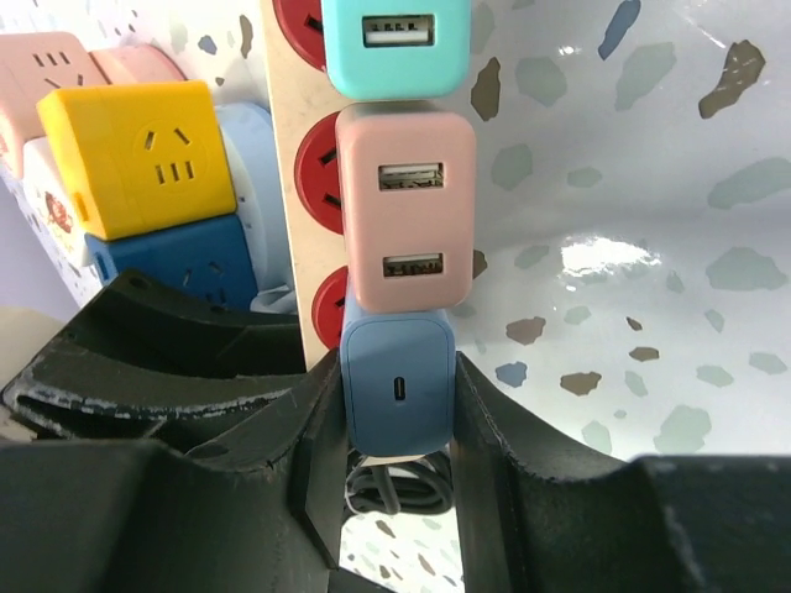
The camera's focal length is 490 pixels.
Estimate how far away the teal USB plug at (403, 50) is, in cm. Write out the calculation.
Physical size ~ 2.6 cm
Edges: (325, 50), (469, 50)
Size in the image = 469 - 325 = 144 px
Distance from the camera = focal length * physical size / size in the image = 490 * 2.6 / 144 = 8.8 cm
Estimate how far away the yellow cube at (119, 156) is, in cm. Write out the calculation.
Physical size ~ 6.5 cm
Edges: (60, 171), (220, 133)
Size in the image = sqrt((220 - 60)**2 + (171 - 133)**2) = 164 px
Distance from the camera = focal length * physical size / size in the image = 490 * 6.5 / 164 = 19.4 cm
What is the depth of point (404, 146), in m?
0.093
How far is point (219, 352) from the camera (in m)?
0.193
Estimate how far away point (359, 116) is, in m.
0.095
